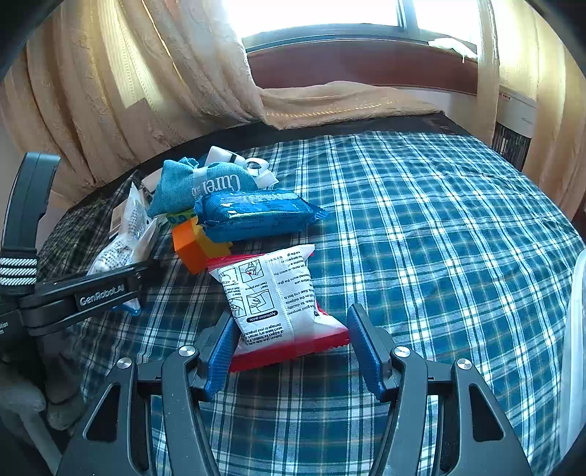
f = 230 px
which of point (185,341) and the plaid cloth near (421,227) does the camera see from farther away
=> plaid cloth near (421,227)
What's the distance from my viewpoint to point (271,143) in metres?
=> 0.331
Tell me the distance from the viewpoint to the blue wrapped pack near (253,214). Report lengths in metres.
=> 0.145
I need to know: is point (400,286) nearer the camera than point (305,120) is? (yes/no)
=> yes
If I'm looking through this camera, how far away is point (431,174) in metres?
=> 0.206
